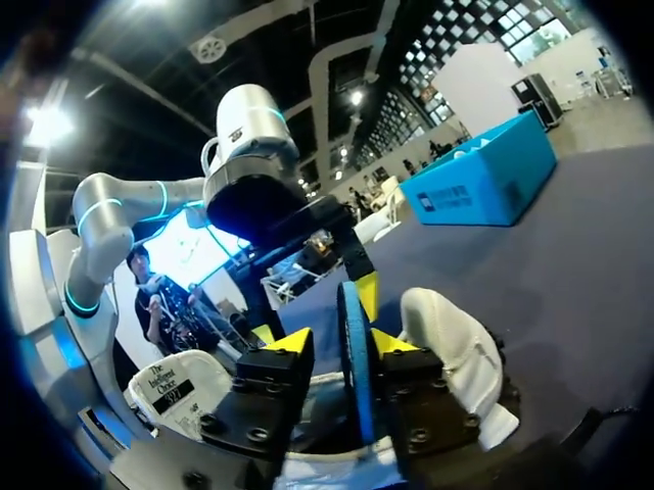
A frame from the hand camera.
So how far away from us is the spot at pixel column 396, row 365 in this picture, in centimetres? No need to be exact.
Around 7 cm.
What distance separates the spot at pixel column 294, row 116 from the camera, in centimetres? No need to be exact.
I'd say 557 cm.
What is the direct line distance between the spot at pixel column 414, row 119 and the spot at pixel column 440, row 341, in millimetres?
About 7963 mm.
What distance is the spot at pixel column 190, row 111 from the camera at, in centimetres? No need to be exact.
About 325 cm from the camera.
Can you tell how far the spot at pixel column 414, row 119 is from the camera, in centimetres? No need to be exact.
It's roughly 612 cm from the lens.
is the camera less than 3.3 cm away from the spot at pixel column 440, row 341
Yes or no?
No.
